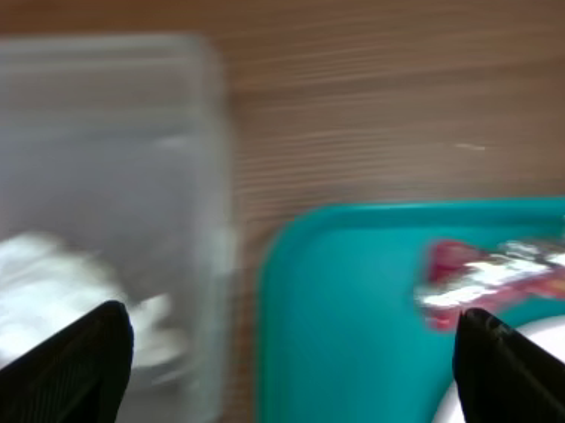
(1) The teal plastic serving tray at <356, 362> closer than 0.08 m to the fingertips?
Solution: no
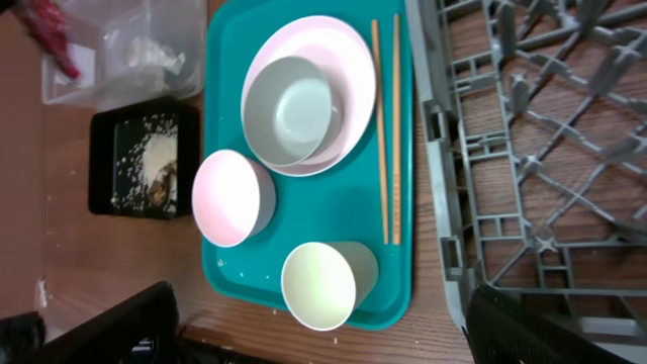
(2) The deeper bowl at <293, 107> closer than 0.1 m to the fingertips?
Solution: no
